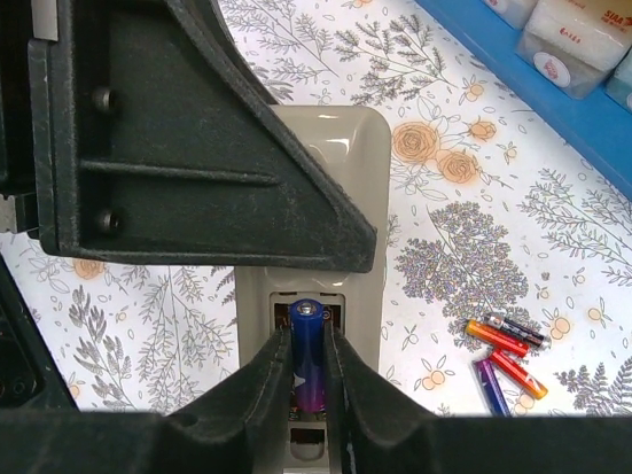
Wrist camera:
measured fingertip distance to the thin blue-purple cylinder battery at pixel [306, 312]	0.014 metres.
